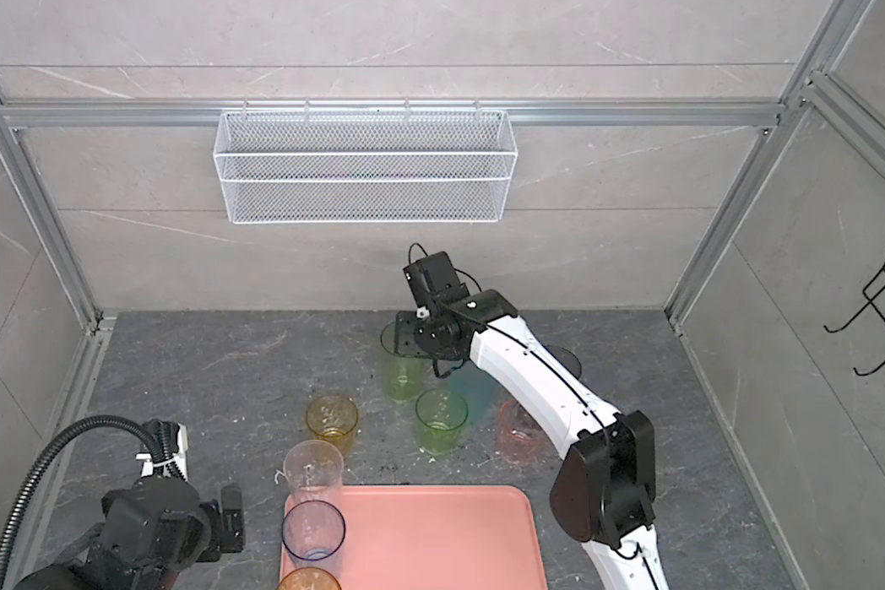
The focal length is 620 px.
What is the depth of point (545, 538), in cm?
93.2
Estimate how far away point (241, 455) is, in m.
1.026
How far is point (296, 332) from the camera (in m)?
1.213
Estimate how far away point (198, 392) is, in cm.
110.6
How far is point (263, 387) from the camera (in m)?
1.121
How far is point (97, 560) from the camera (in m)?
0.493
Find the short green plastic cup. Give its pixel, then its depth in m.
(440, 416), 1.058 m
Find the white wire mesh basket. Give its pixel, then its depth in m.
(283, 177), 0.960 m
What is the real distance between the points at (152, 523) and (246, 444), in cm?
56.0
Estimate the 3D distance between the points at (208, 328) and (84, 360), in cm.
25.7
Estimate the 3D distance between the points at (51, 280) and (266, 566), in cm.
67.4
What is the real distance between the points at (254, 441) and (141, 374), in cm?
26.9
